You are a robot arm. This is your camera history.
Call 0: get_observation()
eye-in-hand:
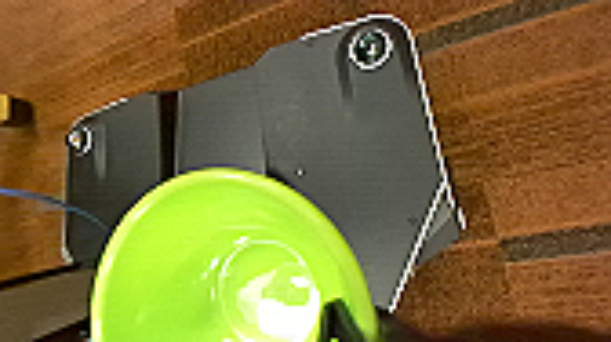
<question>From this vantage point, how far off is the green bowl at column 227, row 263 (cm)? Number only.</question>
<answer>17.3</answer>
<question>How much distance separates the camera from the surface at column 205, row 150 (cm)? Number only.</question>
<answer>55.7</answer>
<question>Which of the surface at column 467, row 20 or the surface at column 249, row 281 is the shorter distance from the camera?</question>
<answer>surface at column 249, row 281</answer>
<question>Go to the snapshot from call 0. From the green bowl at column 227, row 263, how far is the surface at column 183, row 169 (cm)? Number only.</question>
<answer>43.4</answer>
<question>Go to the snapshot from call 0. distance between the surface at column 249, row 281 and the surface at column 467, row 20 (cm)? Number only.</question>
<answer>69.0</answer>
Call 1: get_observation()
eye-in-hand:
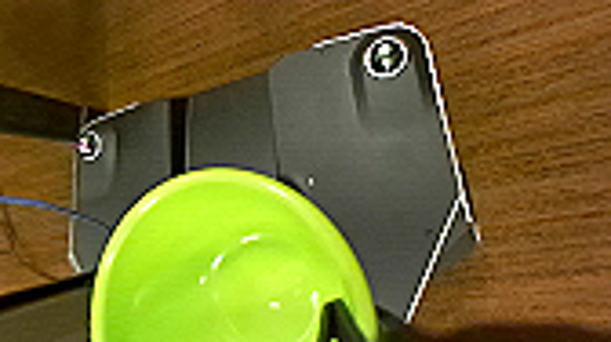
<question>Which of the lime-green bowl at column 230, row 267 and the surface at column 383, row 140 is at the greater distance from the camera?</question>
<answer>surface at column 383, row 140</answer>
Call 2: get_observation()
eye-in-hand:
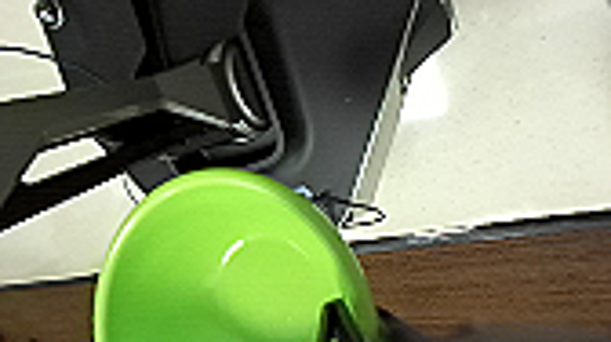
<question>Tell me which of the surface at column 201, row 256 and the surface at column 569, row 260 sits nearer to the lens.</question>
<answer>surface at column 201, row 256</answer>
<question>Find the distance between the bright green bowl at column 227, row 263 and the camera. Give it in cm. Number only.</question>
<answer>19.5</answer>
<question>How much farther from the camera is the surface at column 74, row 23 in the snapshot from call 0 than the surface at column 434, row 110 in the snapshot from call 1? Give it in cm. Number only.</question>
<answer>62.2</answer>
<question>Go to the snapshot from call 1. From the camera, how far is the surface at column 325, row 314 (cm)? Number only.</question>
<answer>10.3</answer>
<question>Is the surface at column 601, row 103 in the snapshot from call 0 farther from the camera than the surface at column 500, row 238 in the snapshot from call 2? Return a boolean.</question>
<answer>False</answer>
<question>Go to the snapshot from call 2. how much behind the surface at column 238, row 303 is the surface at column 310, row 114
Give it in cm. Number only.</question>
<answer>25.1</answer>
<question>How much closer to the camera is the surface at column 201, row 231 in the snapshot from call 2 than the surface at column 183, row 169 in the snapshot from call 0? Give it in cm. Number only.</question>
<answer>38.1</answer>
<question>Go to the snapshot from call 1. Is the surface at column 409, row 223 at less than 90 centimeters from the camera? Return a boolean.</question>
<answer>True</answer>
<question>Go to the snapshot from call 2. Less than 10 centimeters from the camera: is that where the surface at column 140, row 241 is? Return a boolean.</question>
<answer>False</answer>
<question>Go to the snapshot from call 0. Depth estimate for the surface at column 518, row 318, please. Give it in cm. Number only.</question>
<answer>60.5</answer>
